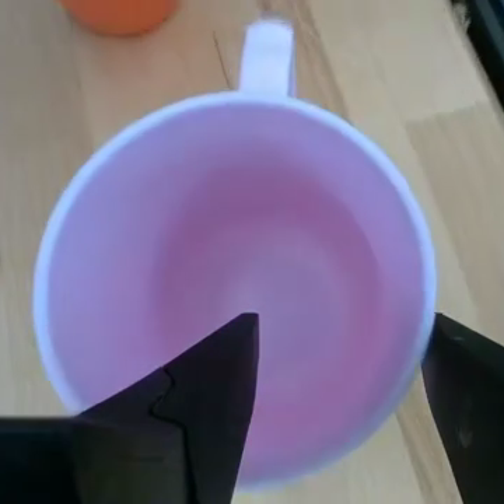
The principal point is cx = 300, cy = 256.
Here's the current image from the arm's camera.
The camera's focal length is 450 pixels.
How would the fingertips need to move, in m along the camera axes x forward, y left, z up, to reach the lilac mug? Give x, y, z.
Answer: (0.043, 0.032, 0.016)
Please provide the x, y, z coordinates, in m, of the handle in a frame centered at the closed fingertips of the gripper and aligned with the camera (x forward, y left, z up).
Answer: (0.016, 0.020, 0.077)
